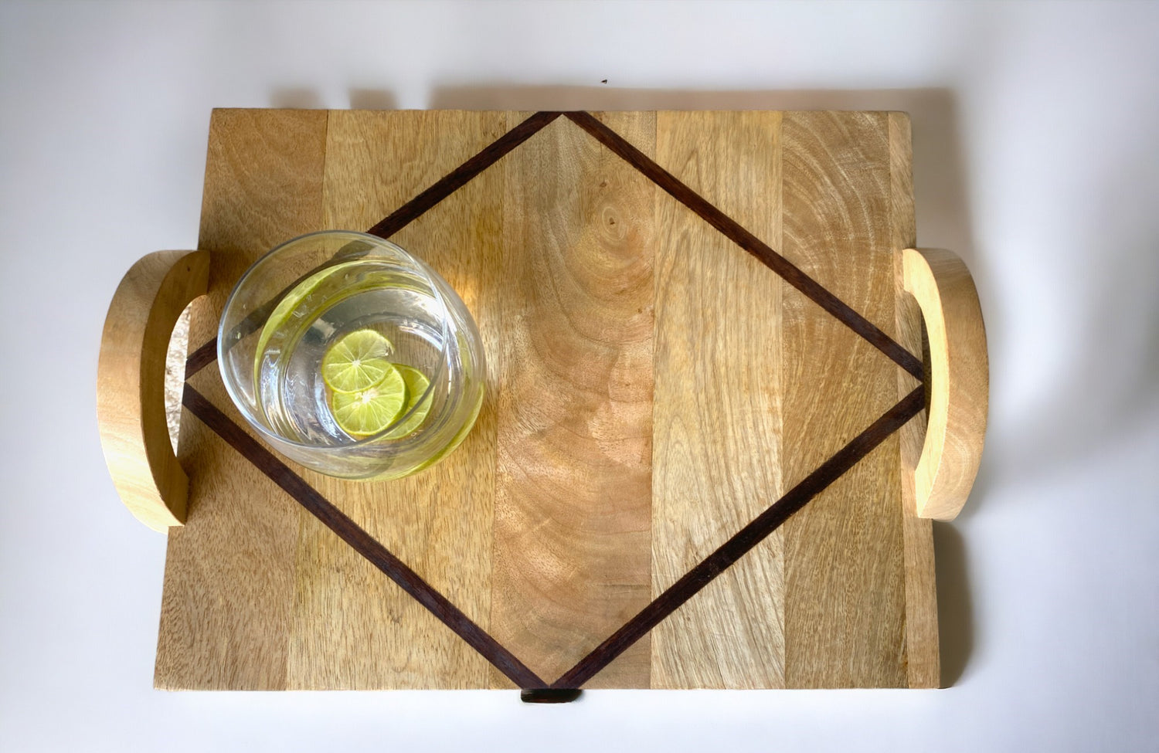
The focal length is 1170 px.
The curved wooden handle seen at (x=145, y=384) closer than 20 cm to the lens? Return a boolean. False
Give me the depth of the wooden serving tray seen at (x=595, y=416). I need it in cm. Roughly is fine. Around 61 cm.
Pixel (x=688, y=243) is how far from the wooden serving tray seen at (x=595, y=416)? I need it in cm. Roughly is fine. Around 11 cm.
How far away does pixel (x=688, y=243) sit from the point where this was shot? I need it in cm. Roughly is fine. Around 63 cm.
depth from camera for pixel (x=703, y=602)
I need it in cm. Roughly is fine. Around 60 cm.
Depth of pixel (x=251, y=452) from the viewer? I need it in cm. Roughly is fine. Around 61 cm.
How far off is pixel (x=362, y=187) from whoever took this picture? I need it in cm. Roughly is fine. Around 63 cm.
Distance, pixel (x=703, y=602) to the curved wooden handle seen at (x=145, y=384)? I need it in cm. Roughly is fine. Around 30 cm.
